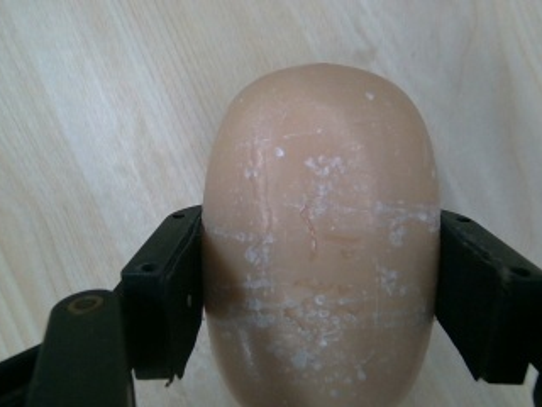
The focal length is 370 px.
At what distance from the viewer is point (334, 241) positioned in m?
0.070

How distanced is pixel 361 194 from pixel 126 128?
9.6 centimetres

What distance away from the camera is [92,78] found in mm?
132

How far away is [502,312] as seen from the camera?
64mm

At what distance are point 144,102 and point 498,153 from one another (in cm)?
12.6

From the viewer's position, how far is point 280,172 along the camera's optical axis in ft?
0.233

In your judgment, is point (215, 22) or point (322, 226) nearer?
point (322, 226)

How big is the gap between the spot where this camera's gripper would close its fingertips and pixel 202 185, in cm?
4.3

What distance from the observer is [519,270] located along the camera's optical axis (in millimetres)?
65

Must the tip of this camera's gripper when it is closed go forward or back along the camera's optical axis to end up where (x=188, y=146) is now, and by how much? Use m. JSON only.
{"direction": "forward", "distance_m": 0.019}

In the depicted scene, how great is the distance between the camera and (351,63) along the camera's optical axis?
12.8 cm

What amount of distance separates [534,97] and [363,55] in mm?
61

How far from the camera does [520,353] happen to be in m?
0.066

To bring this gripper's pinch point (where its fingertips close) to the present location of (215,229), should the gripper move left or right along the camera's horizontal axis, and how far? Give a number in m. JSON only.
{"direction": "left", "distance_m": 0.023}

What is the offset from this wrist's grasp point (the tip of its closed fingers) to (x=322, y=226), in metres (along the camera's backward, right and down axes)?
(0.042, -0.001, -0.002)

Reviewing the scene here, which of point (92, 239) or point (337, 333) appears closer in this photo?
point (337, 333)

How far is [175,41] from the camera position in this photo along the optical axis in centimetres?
13.1

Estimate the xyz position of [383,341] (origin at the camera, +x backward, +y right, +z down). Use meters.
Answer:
(-0.073, 0.023, 0.028)

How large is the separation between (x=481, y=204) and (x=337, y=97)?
0.084 meters

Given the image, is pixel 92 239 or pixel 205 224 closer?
pixel 205 224

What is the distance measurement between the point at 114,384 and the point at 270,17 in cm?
12.1

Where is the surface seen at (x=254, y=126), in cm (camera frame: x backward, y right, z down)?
(-7.5, -0.3, -1.6)

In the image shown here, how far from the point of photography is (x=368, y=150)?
0.071 m

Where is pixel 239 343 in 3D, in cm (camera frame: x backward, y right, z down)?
(-7.7, -0.7, 2.9)

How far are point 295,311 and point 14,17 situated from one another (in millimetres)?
144
